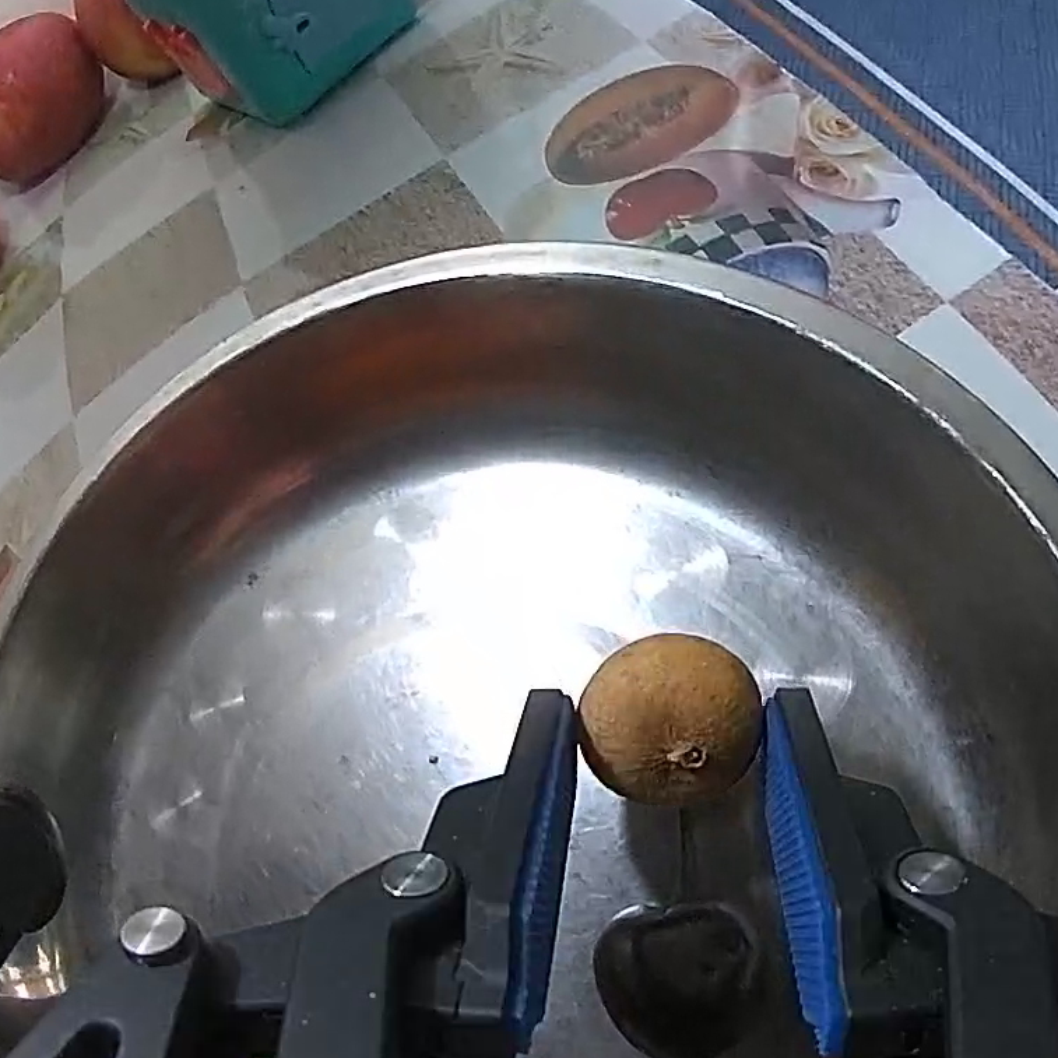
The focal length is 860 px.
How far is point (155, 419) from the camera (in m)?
0.160
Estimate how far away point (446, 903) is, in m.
0.074
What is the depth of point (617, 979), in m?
0.114
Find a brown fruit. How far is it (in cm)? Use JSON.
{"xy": [671, 719], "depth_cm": 11.3}
